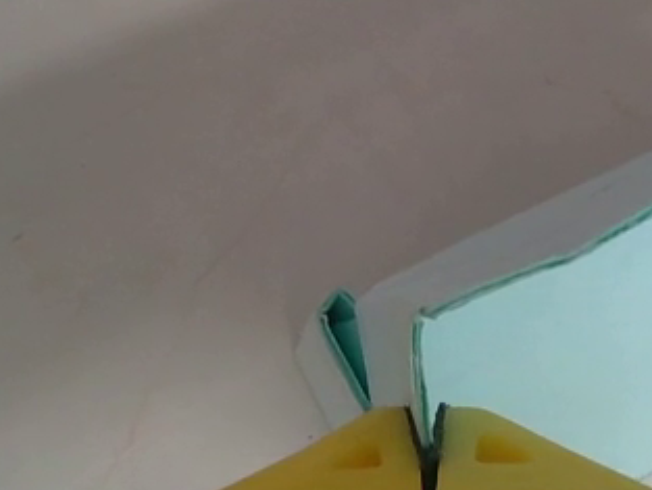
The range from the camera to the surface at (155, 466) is 208 millimeters.
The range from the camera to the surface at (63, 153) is 216 millimeters.
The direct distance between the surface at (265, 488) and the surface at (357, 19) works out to 174 millimeters.
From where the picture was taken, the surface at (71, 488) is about 206 millimeters away.
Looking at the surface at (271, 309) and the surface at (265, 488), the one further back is the surface at (271, 309).
